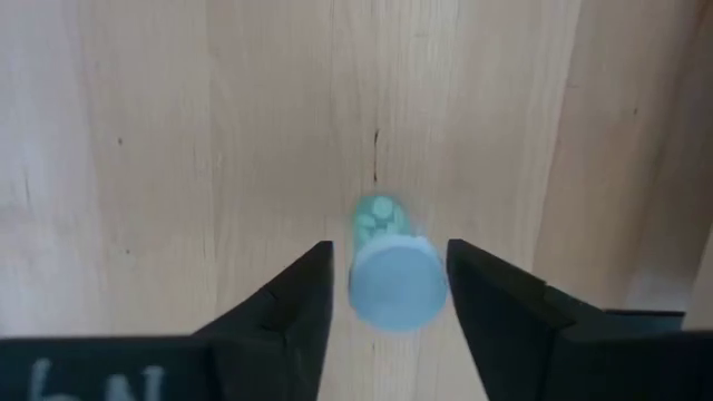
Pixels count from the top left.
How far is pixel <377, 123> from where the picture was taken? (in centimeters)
14.1 centimeters.
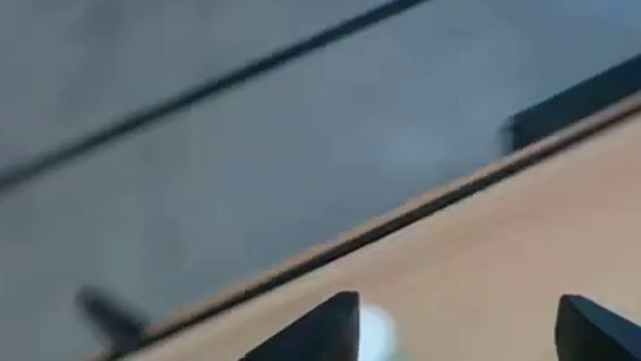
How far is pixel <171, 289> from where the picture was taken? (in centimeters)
135.3 centimeters.
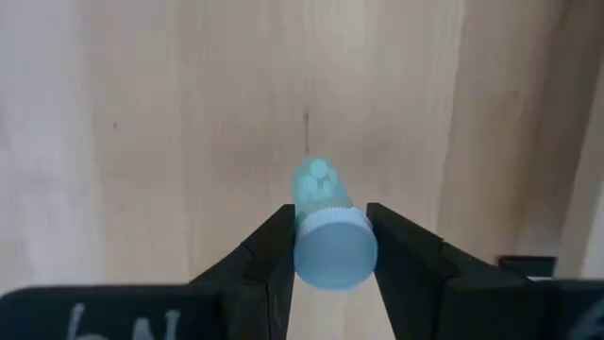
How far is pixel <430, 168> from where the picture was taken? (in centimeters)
15.9 centimeters.
